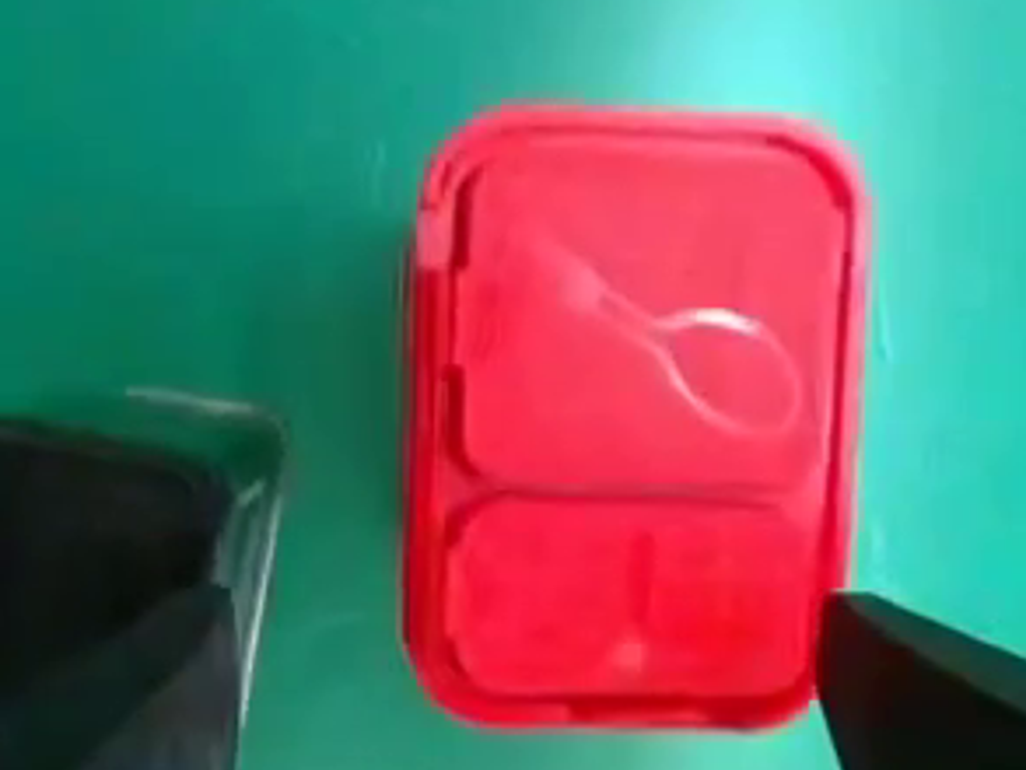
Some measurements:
Planning a pinch grasp on the red-lidded rectangular tin seen at 635,414: how wide is it?
1. 4.5 cm
2. 7.2 cm
3. 2.8 cm
1.
Distance of the black rectangular tin seen at 75,554 from the lens?
1. 11.3 cm
2. 3.4 cm
3. 6.2 cm
4. 20.8 cm
1.
